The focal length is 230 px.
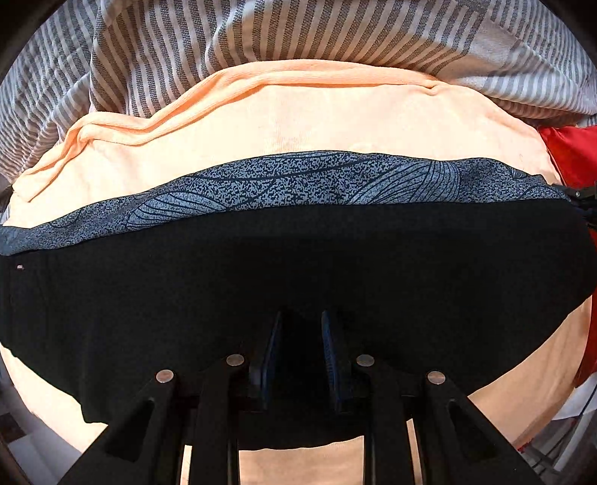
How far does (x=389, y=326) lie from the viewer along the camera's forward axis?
0.124 meters

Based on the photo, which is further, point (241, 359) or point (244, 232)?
point (244, 232)

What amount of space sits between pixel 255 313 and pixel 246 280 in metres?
0.020

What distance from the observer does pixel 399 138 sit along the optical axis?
155mm

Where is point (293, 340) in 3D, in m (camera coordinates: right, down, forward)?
(-0.003, 0.054, 0.122)

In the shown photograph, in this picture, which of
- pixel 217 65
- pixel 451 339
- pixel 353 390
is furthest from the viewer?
pixel 217 65

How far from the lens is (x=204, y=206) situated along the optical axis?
5.56 inches

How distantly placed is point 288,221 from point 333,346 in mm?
81

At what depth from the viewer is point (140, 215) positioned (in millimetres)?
138

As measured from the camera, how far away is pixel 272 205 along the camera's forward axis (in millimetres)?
144

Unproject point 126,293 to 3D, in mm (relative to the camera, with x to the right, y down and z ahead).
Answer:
(-123, 34, 131)

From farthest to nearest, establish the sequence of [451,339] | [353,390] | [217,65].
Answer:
[217,65], [451,339], [353,390]

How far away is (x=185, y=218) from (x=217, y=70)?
5.14 inches

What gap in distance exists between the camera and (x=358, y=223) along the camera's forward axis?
139mm

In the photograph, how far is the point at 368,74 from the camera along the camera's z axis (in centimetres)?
15.5

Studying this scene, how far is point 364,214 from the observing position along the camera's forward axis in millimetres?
141

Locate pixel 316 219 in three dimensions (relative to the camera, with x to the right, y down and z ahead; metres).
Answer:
(0.011, -0.014, 0.141)

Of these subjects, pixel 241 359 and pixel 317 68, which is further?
pixel 317 68

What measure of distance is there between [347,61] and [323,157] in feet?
0.375

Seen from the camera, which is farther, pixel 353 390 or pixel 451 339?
pixel 451 339

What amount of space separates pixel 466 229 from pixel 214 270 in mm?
175

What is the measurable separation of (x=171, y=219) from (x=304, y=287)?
0.328 ft

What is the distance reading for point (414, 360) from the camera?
11.6 centimetres
